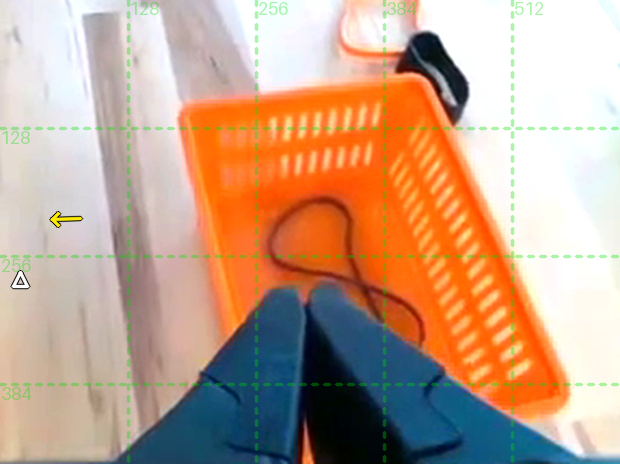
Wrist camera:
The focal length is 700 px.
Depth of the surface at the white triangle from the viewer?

11.9 in

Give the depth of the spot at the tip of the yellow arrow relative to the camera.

12.5 in

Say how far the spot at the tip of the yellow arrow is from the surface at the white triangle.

1.3 in

